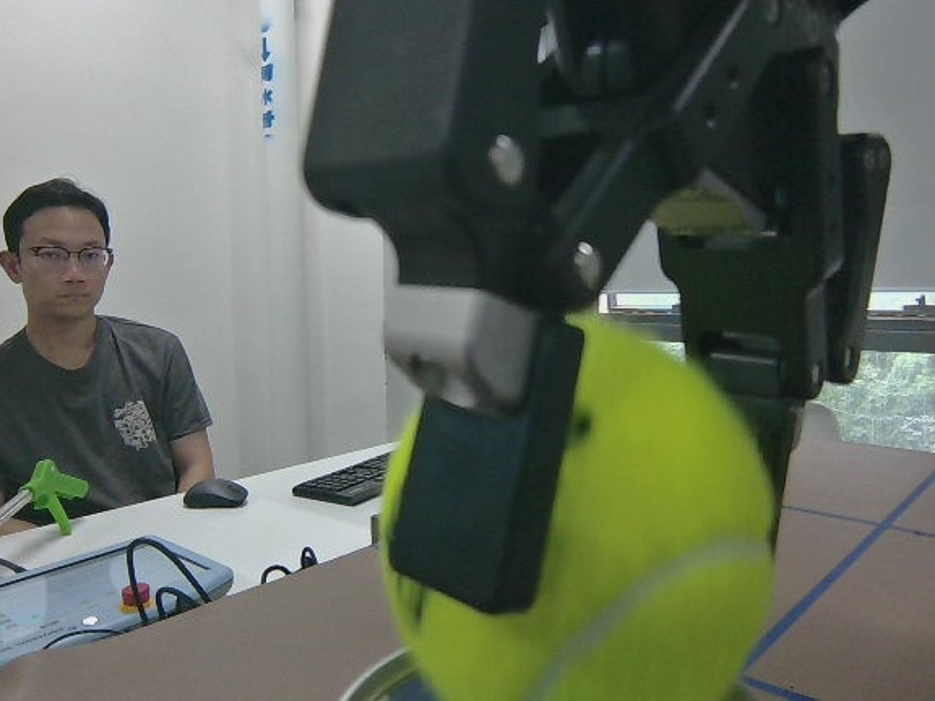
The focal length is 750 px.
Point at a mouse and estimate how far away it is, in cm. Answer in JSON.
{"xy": [216, 494], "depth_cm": 126.2}
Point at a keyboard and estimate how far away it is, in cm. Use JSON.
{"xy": [346, 479], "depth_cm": 135.8}
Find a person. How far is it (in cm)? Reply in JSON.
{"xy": [78, 411], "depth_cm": 146.1}
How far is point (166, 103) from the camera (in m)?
2.50
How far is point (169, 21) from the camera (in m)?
2.50
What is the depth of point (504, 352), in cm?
9.5
